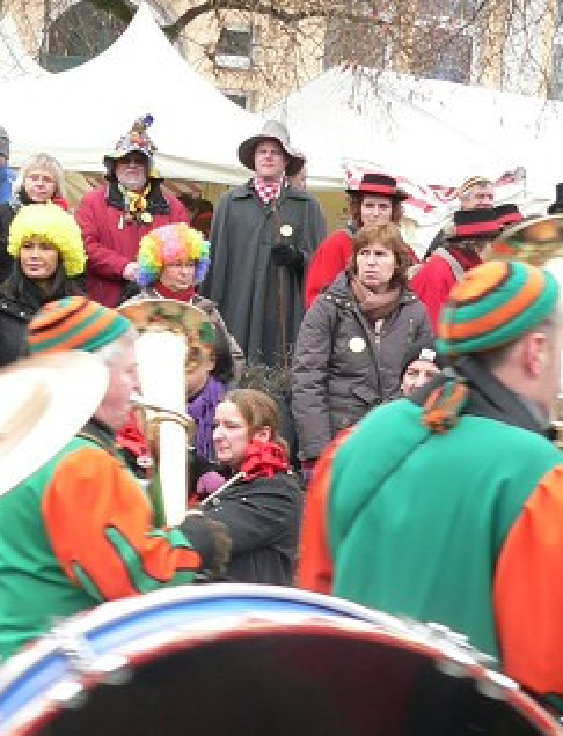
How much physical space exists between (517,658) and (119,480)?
3.99ft

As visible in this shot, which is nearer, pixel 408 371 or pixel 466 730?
pixel 466 730

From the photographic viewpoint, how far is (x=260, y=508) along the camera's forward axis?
684 centimetres

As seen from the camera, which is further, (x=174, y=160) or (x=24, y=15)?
(x=24, y=15)

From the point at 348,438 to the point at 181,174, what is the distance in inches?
417

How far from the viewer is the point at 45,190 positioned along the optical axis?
1055 cm

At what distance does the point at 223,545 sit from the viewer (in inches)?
226

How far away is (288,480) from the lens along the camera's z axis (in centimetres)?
703

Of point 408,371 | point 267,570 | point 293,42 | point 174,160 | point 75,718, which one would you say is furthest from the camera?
point 293,42

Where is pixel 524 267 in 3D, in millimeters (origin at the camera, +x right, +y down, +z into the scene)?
(484, -200, 4369)

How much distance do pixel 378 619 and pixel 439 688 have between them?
5.3 inches

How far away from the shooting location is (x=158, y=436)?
20.5 ft

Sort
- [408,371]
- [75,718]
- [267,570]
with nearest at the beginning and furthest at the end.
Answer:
[75,718] → [267,570] → [408,371]

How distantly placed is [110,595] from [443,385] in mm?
1010

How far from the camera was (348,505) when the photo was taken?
4.38m

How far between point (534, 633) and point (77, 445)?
1.30 m

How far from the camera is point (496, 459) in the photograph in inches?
162

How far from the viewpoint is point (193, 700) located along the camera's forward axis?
8.38 ft

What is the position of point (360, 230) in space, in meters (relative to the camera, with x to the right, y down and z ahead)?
(0.33, -0.57, 9.12)

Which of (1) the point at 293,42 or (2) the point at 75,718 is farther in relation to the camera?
(1) the point at 293,42

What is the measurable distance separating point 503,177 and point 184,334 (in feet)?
12.5

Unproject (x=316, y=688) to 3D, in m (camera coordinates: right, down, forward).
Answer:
(0.04, 0.39, 2.61)

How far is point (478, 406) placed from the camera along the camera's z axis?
14.2 ft
